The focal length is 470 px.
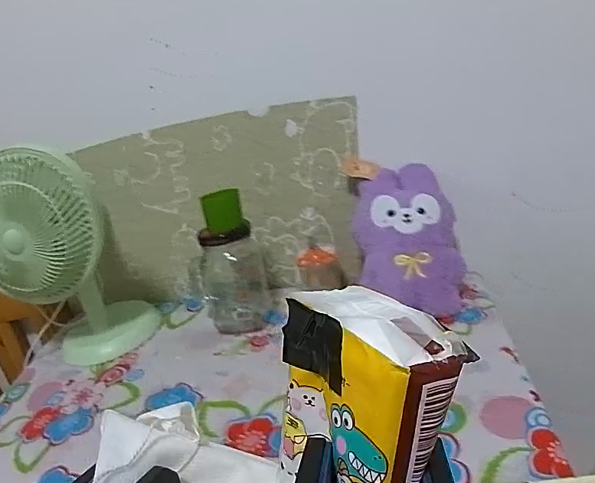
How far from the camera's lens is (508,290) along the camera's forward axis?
2.317 ft

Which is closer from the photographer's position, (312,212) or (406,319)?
(406,319)

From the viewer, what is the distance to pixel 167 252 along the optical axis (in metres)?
0.754

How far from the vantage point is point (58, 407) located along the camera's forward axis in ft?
1.720

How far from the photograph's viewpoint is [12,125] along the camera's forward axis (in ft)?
2.322

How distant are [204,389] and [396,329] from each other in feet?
1.491

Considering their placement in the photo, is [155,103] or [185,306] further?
[185,306]

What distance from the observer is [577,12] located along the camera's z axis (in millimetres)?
556

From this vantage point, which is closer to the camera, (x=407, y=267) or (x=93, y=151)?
(x=407, y=267)

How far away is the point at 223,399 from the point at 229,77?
444 millimetres

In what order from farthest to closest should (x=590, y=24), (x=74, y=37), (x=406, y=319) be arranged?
1. (x=74, y=37)
2. (x=590, y=24)
3. (x=406, y=319)

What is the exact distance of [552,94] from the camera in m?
0.604

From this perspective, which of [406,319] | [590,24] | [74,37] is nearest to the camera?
[406,319]

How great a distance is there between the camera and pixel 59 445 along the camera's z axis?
44.9 centimetres

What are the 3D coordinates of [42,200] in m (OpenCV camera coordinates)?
(-0.304, -0.061, 0.504)

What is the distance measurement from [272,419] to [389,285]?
0.227 metres

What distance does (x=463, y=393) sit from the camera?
421mm

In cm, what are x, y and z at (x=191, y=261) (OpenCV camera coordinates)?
(-17.3, 2.8, 75.5)

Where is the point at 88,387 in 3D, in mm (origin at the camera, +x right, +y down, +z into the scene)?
(-281, 177, 558)

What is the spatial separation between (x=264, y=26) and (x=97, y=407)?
0.547m

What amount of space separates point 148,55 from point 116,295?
40.5cm

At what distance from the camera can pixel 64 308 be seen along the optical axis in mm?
796

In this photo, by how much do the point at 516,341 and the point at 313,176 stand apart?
1.438 ft
